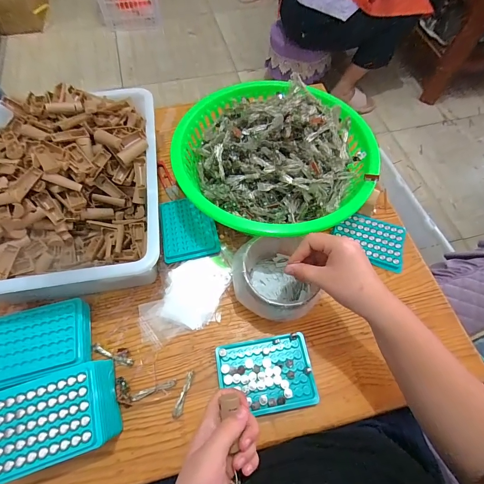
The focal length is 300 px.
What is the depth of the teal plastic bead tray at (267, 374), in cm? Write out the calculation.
Opposite edges: (218, 385), (312, 367)
Real span ~ 13.4 cm
Span in the image = sqrt((312 - 218)**2 + (385 - 367)**2) = 96 px
Depth = focal length * real span / span in the image = 300 * 13.4 / 96 = 41.9 cm
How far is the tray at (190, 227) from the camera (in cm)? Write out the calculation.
Opposite edges: (181, 199), (193, 259)
Real span ~ 10.8 cm
Span in the image = sqrt((193 - 181)**2 + (259 - 199)**2) = 61 px
Depth = focal length * real span / span in the image = 300 * 10.8 / 61 = 53.1 cm
